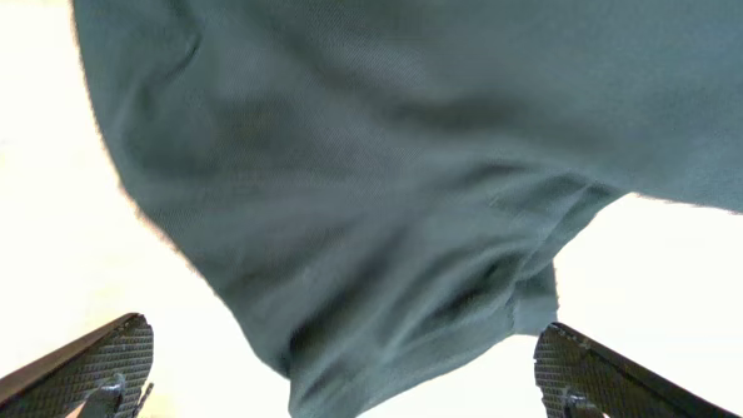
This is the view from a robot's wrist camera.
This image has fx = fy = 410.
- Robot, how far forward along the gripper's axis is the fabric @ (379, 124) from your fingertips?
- Estimated 9.3 centimetres.
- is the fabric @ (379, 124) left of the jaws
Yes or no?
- no
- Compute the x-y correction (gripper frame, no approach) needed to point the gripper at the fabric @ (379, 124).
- It's 1.4 centimetres right and 2.4 centimetres up.
